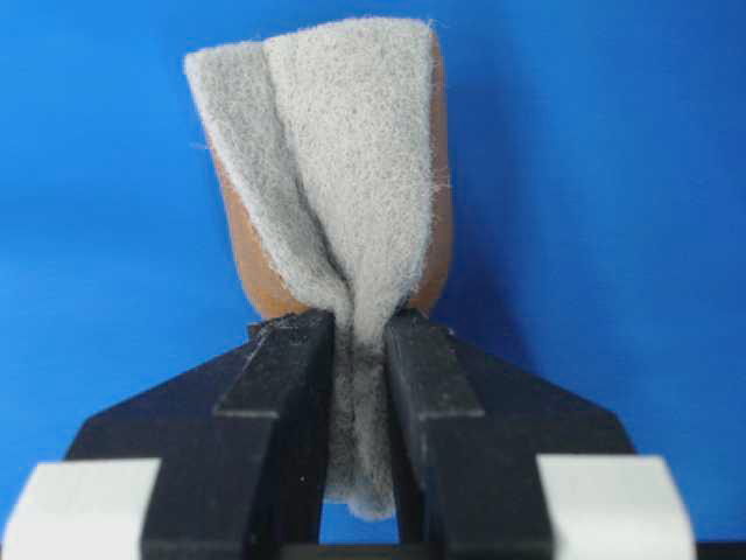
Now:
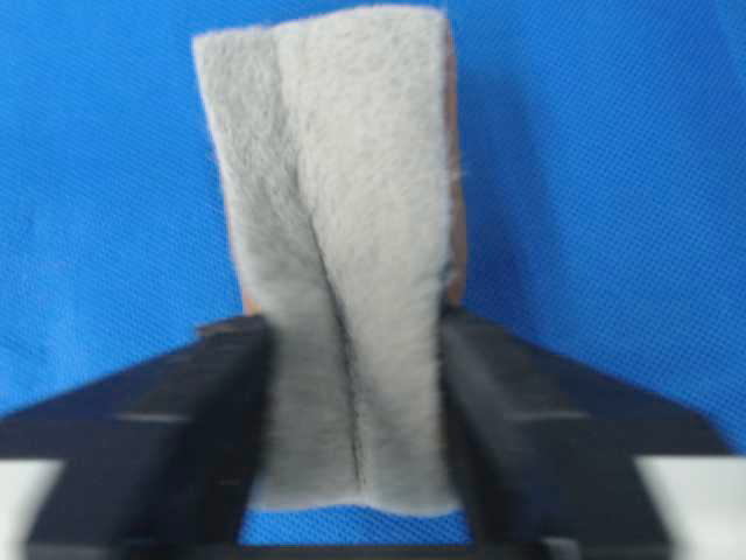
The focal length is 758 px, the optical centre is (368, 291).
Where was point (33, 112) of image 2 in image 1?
out of view
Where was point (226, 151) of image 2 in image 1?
moved
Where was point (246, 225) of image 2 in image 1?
moved
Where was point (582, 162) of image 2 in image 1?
hidden
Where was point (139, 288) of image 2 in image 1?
out of view
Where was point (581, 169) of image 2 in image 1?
hidden
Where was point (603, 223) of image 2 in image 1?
hidden
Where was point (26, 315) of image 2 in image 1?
out of view
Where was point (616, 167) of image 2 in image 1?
hidden
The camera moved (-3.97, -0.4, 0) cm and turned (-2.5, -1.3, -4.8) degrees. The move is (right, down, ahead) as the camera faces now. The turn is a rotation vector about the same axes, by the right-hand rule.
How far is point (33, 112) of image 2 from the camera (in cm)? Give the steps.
Match in image 1: out of view, so can't triangulate
Depth ≈ 19.7 cm
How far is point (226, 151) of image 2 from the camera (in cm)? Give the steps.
Match in image 1: it moved, so can't triangulate
Depth ≈ 15.5 cm
